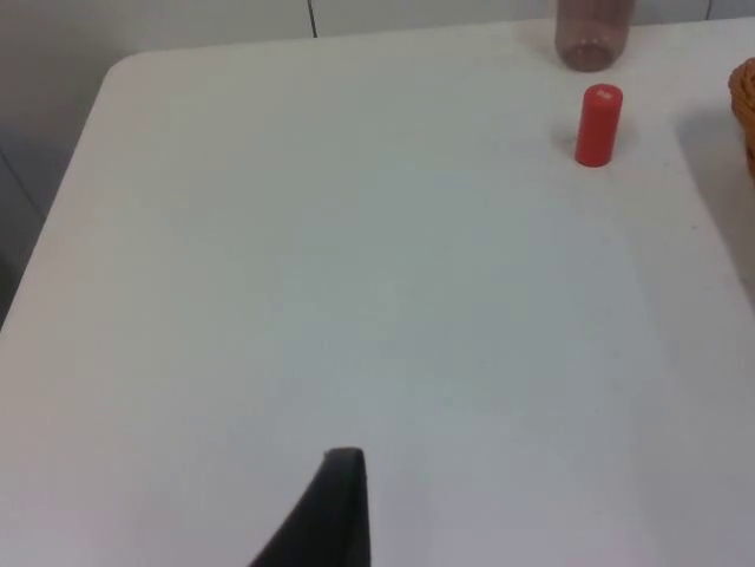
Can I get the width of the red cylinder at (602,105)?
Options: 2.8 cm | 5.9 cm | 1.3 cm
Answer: 2.8 cm
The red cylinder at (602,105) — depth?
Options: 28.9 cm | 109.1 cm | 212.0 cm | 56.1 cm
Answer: 56.1 cm
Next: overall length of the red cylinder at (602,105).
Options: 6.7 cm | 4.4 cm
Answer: 6.7 cm
